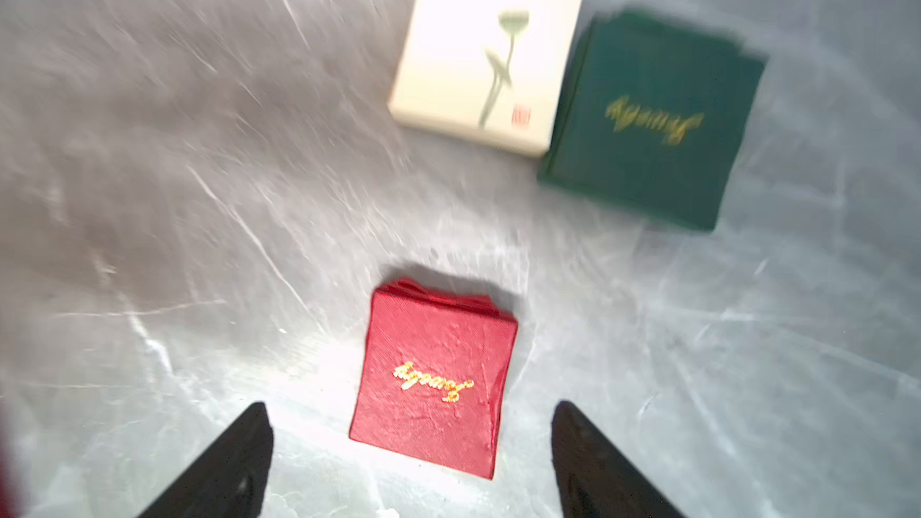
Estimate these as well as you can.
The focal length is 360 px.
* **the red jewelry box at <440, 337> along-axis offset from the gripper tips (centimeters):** 9
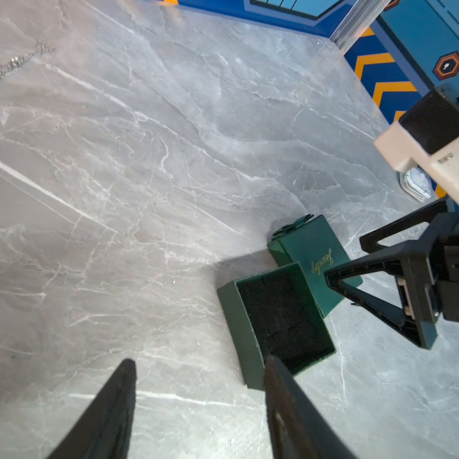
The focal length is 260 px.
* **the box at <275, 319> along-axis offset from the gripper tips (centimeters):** 11
